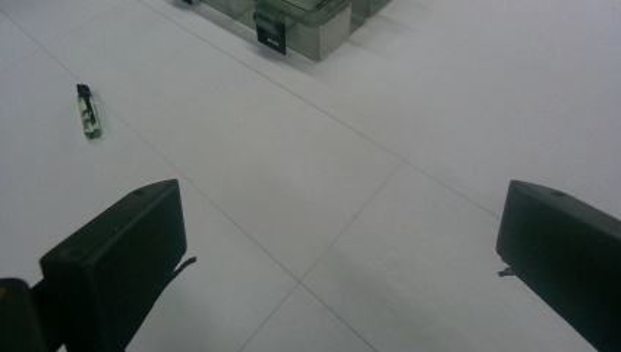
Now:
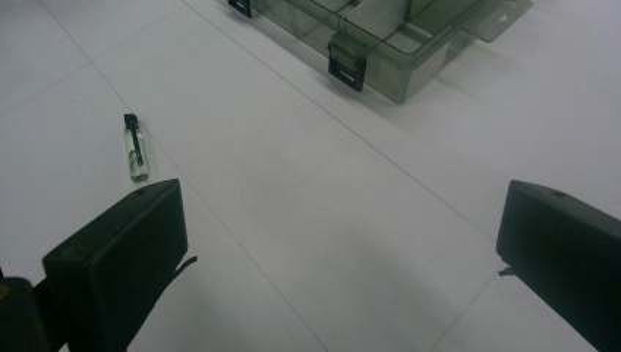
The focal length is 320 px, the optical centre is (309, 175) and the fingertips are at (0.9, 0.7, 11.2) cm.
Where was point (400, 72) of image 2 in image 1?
[310, 29]
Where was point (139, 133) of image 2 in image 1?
[92, 100]
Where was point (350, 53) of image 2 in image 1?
[270, 19]
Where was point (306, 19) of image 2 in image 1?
[239, 2]
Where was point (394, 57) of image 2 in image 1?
[303, 17]
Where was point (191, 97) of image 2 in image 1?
[139, 70]
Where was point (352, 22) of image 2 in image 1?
out of view
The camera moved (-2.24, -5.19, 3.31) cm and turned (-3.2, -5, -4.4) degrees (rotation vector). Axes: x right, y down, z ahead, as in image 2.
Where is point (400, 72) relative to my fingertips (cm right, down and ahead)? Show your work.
In image 1: (310, 29)
Lens distortion: small
Corrected for the turn = (310, 29) rotated by (3.2, 5, 4.4) degrees = (351, 8)
Shift in y = 8 - 72 = -64 px
Pixels from centre = 8 - 175 = -167 px
Depth = (focal length * move down - pixels from centre * move ahead) / shift = (320 * (-5.19) - (-167) * 3.31) / (-64) = (-1660.8 - (-552.77)) / (-64) = -1108.03 / (-64) = 17.3 cm
Right of the camera = (x - centre x) * depth / focal length = (400 - 309) * 17.3 / 320 = 4.9 cm
Down from the camera = (y - centre y) * depth / focal length = (72 - 175) * 17.3 / 320 = -5.6 cm
From the fingertips = (right, down, depth) - fingertips = (4.9, -5.6, 17.3) - (0.9, 0.7, 11.2) = (4.0, -6.3, 6.1) cm
Between the fingers? no
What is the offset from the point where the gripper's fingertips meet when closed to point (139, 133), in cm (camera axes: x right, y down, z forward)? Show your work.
In image 1: (92, 100)
Lens distortion: small
Corrected for the turn = (92, 100) rotated by (3.2, 5, 4.4) degrees = (134, 70)
Shift in y = 70 - 133 = -63 px
Pixels from centre = 70 - 175 = -105 px
Depth = (focal length * move down - pixels from centre * move ahead) / shift = (320 * (-5.19) - (-105) * 3.31) / (-63) = (-1660.8 - (-347.55)) / (-63) = -1313.25 / (-63) = 20.8 cm
Right of the camera ~ -11.2 cm
Down from the camera ~ -2.8 cm
From the fingertips = (right, down, depth) - fingertips = (-11.2, -2.8, 20.8) - (0.9, 0.7, 11.2) = (-12.1, -3.5, 9.6) cm
Between the fingers? no
